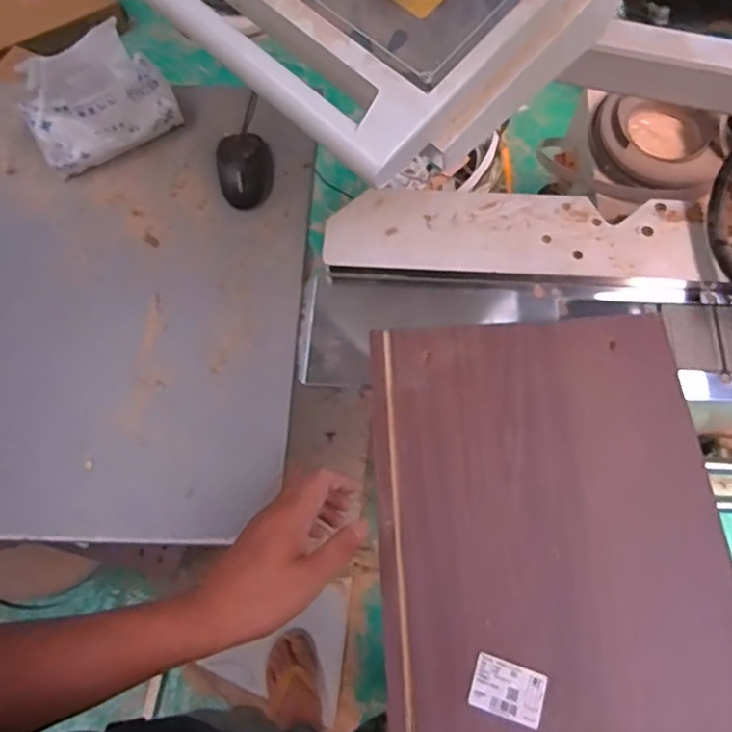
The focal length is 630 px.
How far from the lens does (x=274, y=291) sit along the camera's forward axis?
72.9 cm

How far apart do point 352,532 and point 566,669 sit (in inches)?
8.74

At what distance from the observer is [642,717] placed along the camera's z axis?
0.547 m

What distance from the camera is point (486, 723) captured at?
0.555 meters

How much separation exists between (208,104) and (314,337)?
1.184ft

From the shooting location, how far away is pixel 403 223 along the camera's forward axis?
0.720 metres

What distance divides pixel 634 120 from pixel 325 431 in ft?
3.186

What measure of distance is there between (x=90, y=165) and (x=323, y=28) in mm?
477

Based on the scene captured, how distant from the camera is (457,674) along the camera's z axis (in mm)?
569

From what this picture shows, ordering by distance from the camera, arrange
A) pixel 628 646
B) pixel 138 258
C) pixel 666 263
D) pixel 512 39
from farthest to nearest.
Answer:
pixel 138 258
pixel 666 263
pixel 628 646
pixel 512 39

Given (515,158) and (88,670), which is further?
(515,158)

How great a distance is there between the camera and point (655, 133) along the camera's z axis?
1119 millimetres

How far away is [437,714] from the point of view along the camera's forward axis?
563 mm

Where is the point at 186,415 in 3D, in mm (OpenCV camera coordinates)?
(-191, 49, 695)

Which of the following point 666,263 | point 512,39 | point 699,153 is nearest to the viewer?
point 512,39

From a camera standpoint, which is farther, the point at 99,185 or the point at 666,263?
the point at 99,185

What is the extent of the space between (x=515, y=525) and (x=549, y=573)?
1.97 inches

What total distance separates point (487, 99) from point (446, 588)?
422mm

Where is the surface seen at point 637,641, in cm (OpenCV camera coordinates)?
(23.9, 23.8, 56.5)

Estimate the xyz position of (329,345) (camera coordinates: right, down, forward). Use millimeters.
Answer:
(-39, -26, 707)

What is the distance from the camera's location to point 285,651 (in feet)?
4.592

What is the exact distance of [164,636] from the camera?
46.5cm
